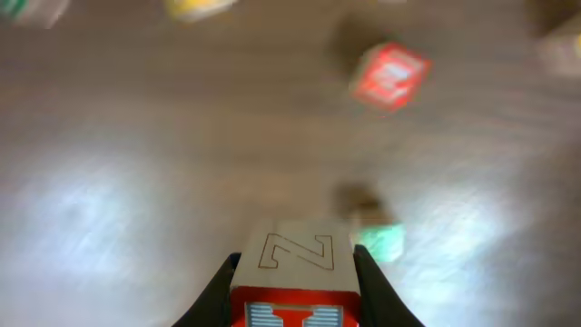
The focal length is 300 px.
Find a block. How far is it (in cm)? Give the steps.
Pixel: (295, 282)
Endpoints: (234, 273), (356, 273)
Span in the image = 356 - 234 = 122 px
Physical span ≈ 3.1 cm
Distance from the camera = focal length · physical span / span in the image = 300 · 3.1 / 122 = 7.6 cm
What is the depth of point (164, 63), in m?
0.20
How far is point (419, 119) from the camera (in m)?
0.22
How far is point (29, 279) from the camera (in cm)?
27.1
